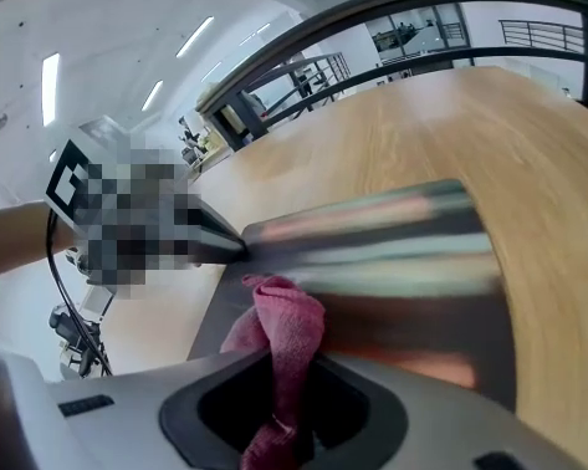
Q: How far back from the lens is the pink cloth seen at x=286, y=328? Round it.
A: 9 cm
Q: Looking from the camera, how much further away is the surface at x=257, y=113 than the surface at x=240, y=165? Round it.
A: 23 cm
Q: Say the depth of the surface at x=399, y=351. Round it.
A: 8 cm
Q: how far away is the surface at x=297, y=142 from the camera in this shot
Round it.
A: 40 cm
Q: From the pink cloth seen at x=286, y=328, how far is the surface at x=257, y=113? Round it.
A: 88 cm
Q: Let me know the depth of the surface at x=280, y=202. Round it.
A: 25 cm
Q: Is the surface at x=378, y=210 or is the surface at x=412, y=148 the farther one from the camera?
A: the surface at x=412, y=148
